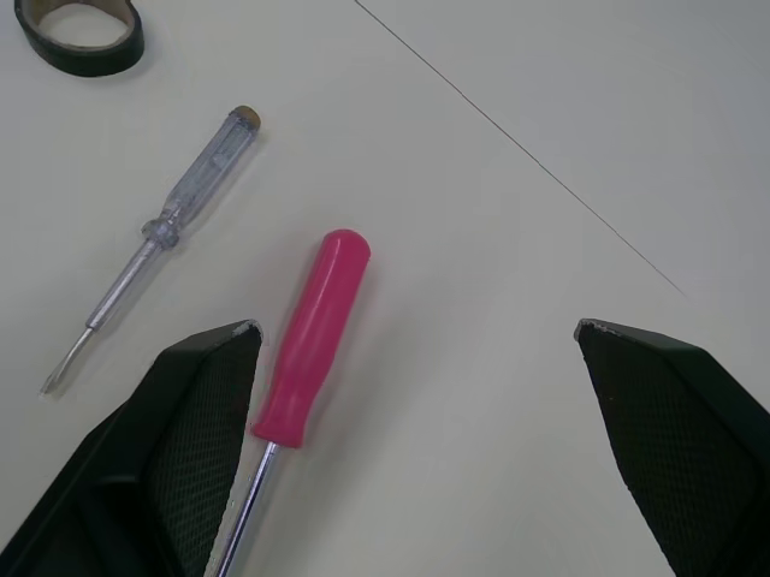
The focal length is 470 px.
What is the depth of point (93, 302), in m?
0.167
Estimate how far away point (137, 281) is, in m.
0.174
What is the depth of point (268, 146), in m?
0.209
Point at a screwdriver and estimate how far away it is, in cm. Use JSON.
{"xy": [311, 337], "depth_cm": 17.7}
